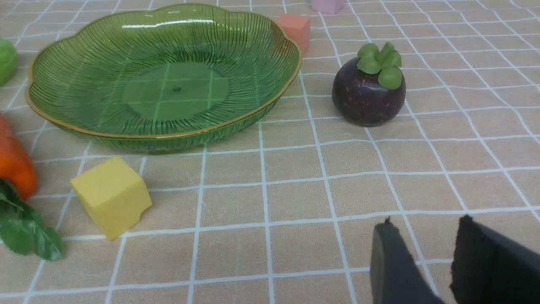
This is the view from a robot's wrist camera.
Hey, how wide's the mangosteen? 0.066 m.
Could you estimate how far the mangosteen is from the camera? 0.316 m.
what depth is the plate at 0.408 m.
